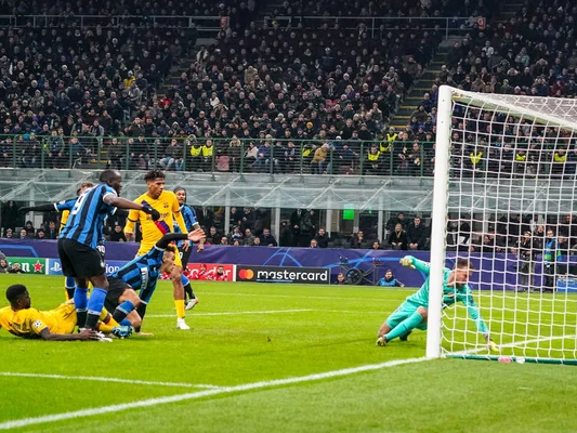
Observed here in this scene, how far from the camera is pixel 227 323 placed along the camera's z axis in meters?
16.3

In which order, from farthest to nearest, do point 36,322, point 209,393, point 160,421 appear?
point 36,322, point 209,393, point 160,421

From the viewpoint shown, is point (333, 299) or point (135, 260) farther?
point (333, 299)

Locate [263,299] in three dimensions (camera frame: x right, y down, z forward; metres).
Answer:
(-0.53, 1.77, 23.65)

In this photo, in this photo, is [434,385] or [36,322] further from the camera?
[36,322]

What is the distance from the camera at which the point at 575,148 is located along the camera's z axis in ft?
59.5

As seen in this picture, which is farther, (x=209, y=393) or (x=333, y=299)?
(x=333, y=299)

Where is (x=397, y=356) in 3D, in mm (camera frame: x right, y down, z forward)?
(1166, 1495, 11795)

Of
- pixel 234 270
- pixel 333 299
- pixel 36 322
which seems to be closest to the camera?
pixel 36 322

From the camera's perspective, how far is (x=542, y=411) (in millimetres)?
8149

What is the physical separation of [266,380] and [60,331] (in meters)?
4.24

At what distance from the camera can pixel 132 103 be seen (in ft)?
141

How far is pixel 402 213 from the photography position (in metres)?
34.3

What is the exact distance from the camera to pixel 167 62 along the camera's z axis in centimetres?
4632

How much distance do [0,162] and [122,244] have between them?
5662 mm

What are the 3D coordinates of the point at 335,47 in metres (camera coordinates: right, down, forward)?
(1.88, -6.82, 44.58)

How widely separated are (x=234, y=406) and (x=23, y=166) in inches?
1174

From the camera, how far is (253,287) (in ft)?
96.6

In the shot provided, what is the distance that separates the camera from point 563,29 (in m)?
41.7

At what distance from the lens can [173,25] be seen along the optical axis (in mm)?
50107

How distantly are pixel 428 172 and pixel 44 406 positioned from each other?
26036 millimetres

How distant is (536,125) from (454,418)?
6.92 meters

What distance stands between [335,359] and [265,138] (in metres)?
26.6
